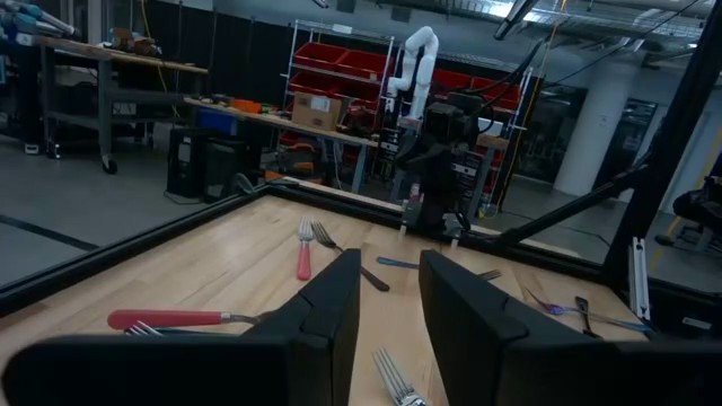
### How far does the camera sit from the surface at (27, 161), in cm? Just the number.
304.8

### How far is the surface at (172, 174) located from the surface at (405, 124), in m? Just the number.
1.967

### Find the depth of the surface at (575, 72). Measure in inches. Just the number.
186.3

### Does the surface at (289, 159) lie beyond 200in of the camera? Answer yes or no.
No.

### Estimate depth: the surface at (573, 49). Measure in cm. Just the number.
471.6

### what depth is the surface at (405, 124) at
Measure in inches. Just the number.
101.2

